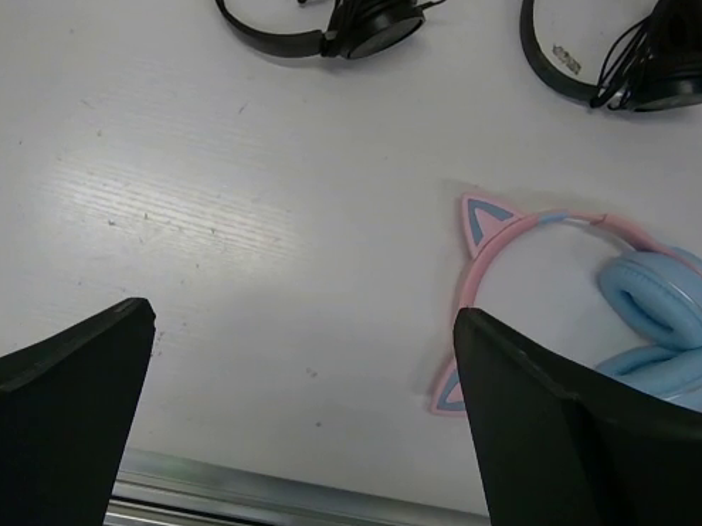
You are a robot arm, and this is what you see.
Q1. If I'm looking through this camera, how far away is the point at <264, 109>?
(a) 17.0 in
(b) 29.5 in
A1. a

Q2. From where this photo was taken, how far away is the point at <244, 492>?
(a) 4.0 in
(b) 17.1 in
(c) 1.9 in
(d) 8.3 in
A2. b

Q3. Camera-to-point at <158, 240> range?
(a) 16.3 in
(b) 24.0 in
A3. a

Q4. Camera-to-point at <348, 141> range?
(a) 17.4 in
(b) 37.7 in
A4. a

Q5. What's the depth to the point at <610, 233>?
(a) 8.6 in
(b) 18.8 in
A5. b

